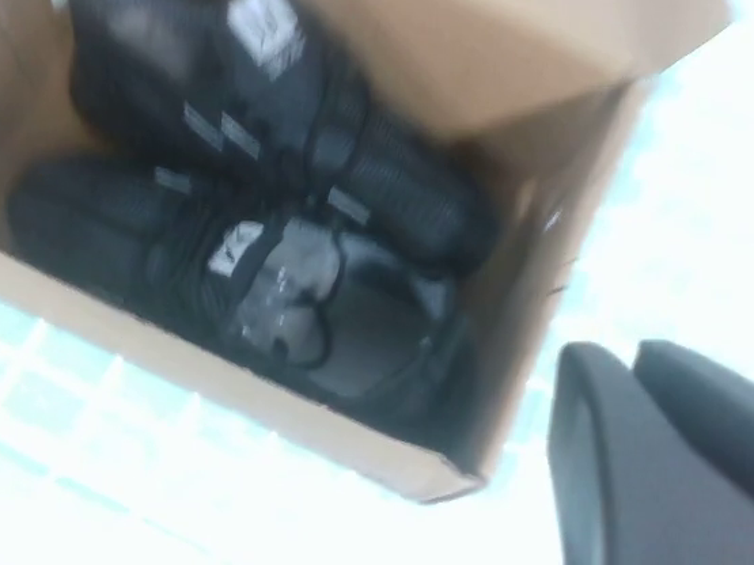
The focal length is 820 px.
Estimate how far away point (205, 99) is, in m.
0.438
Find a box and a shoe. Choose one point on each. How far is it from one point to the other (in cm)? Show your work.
Box: pixel (511, 31), depth ≈ 42.0 cm
Shoe: pixel (218, 83), depth ≈ 43.6 cm
Offset in the image plane ≈ 15.2 cm
Depth offset = 43.6 - 42.0 = 1.6 cm
Straight-line distance = √(offset in the image plane² + depth offset²) = √(15.2² + 1.6²) = 15.3 cm
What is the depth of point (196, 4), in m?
0.447
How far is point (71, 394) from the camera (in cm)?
46.0
